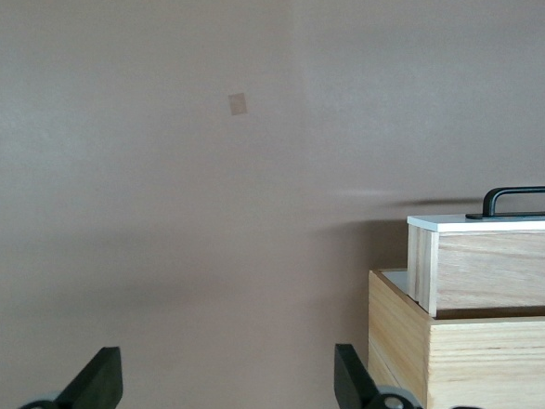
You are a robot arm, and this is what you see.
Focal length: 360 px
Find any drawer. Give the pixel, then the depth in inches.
491,267, 16.0 inches
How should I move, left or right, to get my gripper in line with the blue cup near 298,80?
This photo doesn't show any blue cup.
